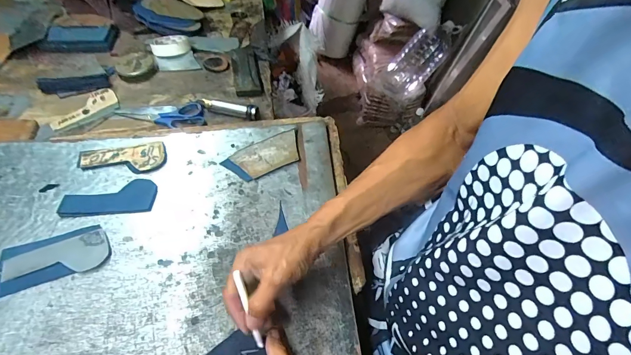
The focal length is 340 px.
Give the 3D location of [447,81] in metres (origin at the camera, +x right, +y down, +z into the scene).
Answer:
(0.668, -0.486, 1.730)

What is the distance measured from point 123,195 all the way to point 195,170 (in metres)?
0.11

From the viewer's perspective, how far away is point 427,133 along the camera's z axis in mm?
400

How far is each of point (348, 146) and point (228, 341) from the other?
1525mm

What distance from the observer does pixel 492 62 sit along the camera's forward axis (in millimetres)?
1616

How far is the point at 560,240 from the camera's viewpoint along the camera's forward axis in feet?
0.63

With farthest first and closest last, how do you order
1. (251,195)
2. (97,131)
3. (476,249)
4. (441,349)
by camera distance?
(97,131)
(251,195)
(441,349)
(476,249)

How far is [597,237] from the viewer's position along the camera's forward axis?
7.01 inches

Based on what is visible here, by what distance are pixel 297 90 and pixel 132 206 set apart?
76.6 cm

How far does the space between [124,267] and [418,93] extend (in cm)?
159.9

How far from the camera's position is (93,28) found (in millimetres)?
791

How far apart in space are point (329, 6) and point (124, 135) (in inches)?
67.48

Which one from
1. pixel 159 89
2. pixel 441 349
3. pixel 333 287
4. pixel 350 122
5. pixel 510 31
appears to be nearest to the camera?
pixel 441 349

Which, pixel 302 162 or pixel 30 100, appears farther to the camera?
pixel 30 100

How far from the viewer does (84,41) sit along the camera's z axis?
0.79m

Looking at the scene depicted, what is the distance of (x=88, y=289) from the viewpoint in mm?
439

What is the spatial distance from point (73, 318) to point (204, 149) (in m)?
0.29

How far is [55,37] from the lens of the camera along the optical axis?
30.86 inches

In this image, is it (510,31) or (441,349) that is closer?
(441,349)

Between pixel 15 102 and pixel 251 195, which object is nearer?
pixel 251 195

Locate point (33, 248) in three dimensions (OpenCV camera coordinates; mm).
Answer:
(-387, 97, 467)

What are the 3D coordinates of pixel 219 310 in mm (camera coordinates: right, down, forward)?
(-121, 168, 429)

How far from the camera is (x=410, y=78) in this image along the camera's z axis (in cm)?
170.2
